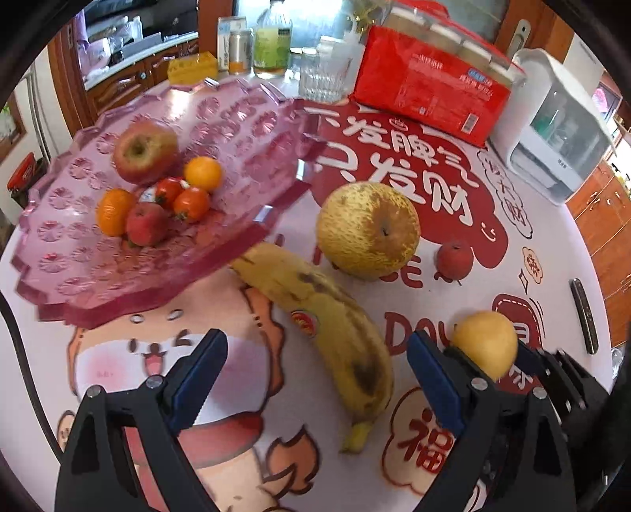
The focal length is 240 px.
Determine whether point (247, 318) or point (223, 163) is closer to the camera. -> point (247, 318)
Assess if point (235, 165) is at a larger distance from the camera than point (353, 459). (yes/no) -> yes
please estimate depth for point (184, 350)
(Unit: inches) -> 5.2
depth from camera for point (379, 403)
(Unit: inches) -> 4.5
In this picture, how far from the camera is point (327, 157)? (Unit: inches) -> 9.6
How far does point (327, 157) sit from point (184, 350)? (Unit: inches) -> 8.9
